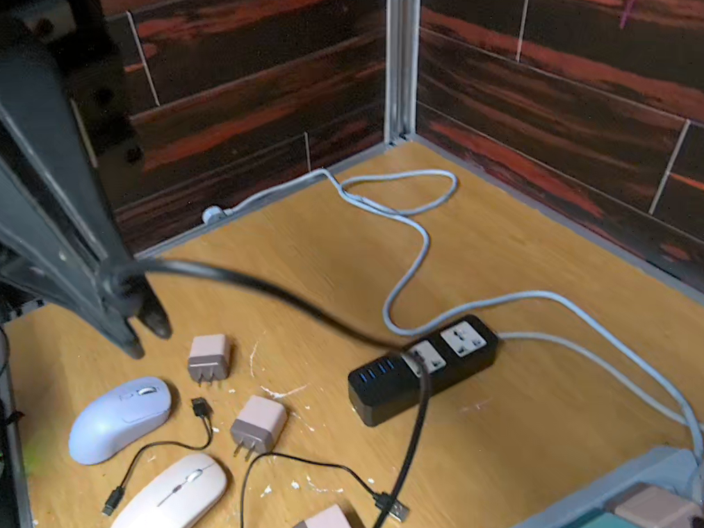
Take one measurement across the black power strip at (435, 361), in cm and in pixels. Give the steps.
True size ≈ 16.4 cm
Edge pixels: (352, 403), (493, 332)
Size in pixels = √((493 - 352)² + (403 - 332)²) = 158 px
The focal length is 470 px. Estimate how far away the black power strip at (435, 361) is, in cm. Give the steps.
Distance = focal length × true size / size in pixels = 470 × 16.4 / 158 = 48.8 cm
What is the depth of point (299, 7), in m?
0.679
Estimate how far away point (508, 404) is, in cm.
46.2
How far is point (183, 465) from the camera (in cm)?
43.8
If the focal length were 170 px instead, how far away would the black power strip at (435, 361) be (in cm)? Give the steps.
Distance = focal length × true size / size in pixels = 170 × 16.4 / 158 = 17.6 cm
